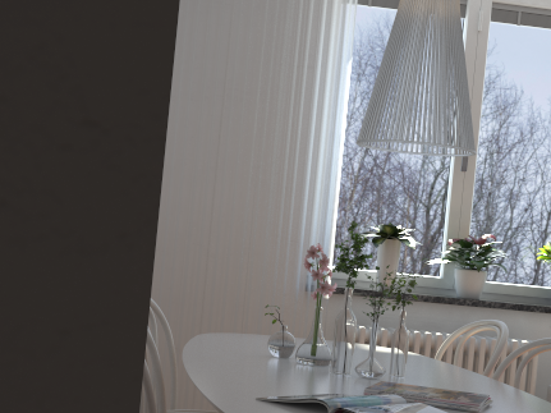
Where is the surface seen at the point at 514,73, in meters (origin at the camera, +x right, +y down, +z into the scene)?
(1.16, -0.64, 5.50)

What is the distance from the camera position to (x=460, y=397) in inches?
104

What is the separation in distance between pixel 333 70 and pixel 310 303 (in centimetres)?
104

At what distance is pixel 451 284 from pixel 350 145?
823mm

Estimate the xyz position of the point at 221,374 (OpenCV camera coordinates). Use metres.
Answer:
(-0.13, 0.42, 2.81)

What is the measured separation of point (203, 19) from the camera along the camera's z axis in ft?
16.3

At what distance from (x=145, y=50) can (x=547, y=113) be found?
538cm

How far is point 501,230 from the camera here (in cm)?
548

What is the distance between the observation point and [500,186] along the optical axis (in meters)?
5.49

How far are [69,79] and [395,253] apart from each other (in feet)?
16.0

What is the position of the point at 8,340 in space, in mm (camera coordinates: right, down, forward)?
(-77, 38, 325)

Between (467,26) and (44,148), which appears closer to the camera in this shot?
(44,148)

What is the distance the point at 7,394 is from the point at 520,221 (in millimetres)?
5322

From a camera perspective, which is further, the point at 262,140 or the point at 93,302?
the point at 262,140

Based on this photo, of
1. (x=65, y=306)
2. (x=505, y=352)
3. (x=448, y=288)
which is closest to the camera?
(x=65, y=306)

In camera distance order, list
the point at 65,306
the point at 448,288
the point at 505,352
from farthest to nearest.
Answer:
the point at 448,288 → the point at 505,352 → the point at 65,306

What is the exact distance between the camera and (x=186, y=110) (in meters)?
4.99

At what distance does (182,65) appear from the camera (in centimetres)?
497

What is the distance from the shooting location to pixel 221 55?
16.4 feet

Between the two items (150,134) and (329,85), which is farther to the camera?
(329,85)

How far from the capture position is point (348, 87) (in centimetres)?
505

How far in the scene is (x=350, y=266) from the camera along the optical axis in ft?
9.97

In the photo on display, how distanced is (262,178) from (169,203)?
424mm
